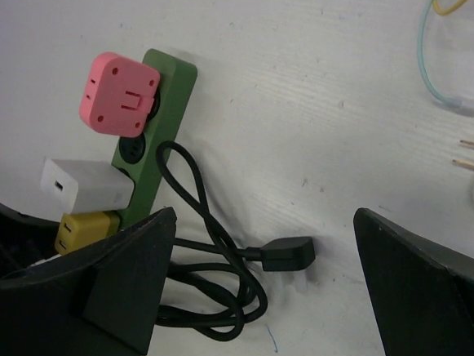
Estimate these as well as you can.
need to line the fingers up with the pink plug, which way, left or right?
left
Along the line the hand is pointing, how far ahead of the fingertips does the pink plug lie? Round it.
5 inches
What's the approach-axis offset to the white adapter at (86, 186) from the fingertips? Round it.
3 inches
